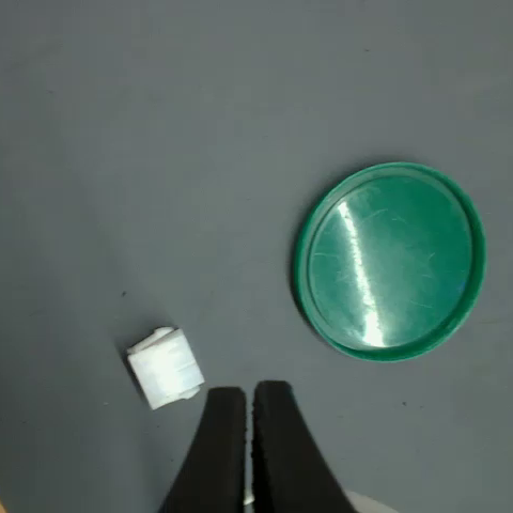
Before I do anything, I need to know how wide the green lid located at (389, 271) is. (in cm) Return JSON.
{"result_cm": 8.5}

